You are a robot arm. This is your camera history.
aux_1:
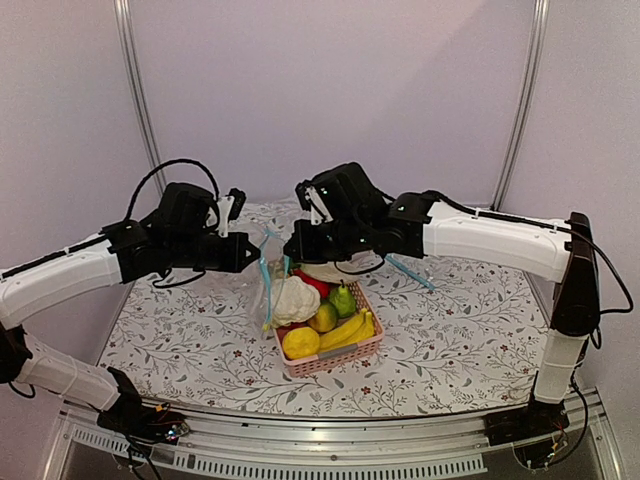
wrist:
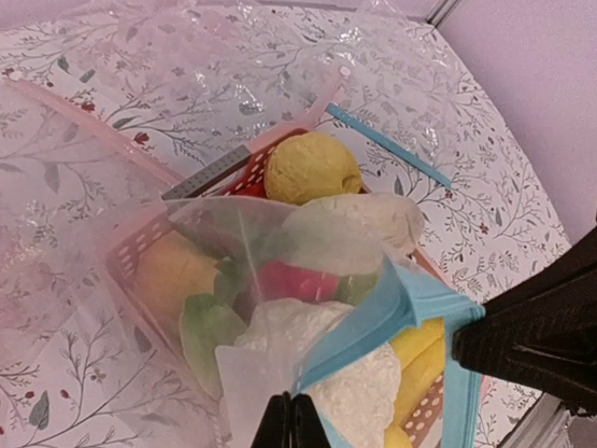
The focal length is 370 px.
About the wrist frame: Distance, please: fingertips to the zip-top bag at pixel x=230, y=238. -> 15.1 cm
